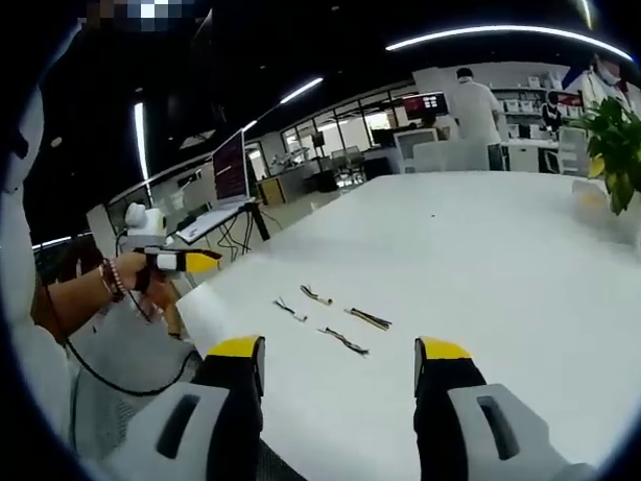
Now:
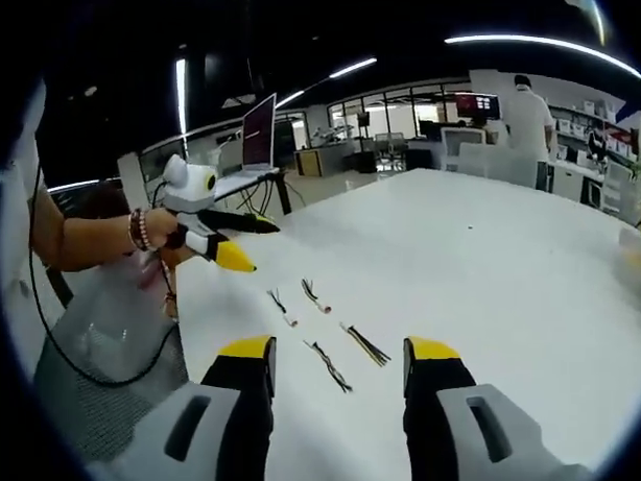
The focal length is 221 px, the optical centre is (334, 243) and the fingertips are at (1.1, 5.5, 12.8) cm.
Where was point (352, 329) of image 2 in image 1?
[355, 310]
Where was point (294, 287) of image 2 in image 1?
[295, 293]
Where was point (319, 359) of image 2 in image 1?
[334, 338]
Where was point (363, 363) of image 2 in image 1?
[372, 332]
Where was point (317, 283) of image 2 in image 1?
[314, 284]
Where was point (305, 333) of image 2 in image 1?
[316, 323]
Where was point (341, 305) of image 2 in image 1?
[340, 296]
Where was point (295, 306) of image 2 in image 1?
[301, 306]
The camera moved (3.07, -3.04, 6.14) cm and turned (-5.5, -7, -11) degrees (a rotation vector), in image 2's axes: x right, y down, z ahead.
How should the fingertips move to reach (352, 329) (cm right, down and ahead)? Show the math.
Match in image 1: (355, 310)
Lens distortion: too large to triangulate
Estimated depth ≈ 26.3 cm
Right of the camera ≈ 2.3 cm
Down from the camera ≈ 10.9 cm
From the fingertips = (right, down, depth) − fingertips = (2.3, 10.9, 26.3) − (1.1, 5.5, 12.8) = (1.2, 5.4, 13.5) cm
Would the fingertips close on that exact spot? no
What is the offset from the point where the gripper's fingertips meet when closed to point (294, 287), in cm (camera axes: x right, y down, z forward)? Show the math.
Match in image 1: (295, 293)
Lens distortion: small
Corrected for the turn = (295, 293) rotated by (5.5, 7, 11) degrees = (316, 265)
Parallax in x = 316 − 294 = 22 px
Pixels from centre = 316 − 334 = -18 px
Depth = (focal length × move right − pixels from centre × move ahead) ÷ parallax = (221 × 3.07 − (-18) × 6.14) ÷ 22 = (678.47 − (-110.52)) ÷ 22 = 788.99 ÷ 22 = 35.9 cm
Right of the camera ≈ -6.6 cm
Down from the camera ≈ 7.3 cm
From the fingertips = (right, down, depth) − fingertips = (-6.6, 7.3, 35.9) − (1.1, 5.5, 12.8) = (-7.7, 1.8, 23.1) cm
Would the fingertips close on that exact spot? no
